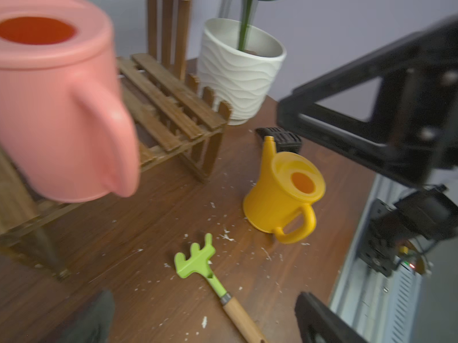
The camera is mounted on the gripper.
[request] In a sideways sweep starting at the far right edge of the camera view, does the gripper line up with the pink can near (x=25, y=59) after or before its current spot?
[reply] After.
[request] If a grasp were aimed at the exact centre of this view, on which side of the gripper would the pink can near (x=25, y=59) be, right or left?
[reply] Left.
